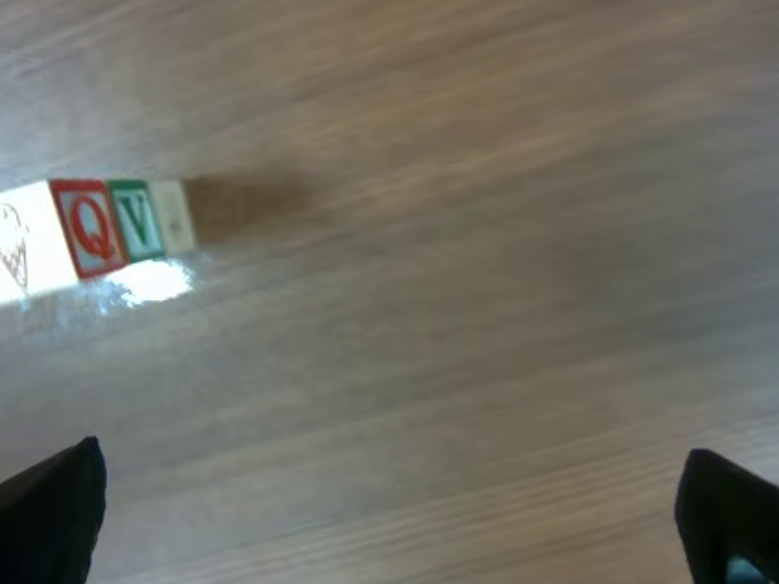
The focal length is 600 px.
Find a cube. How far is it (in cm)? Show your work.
Location: (58, 231)
Edges: (62, 180), (88, 278)
Apparent span = sqrt((88 - 62)^2 + (278 - 180)^2) = 101 px
Real span ≈ 2.8 cm
Depth = focal length * real span / apparent span = 600 * 2.8 / 101 = 16.6 cm
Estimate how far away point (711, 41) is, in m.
0.226
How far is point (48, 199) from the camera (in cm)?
15.8
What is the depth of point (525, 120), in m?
0.234
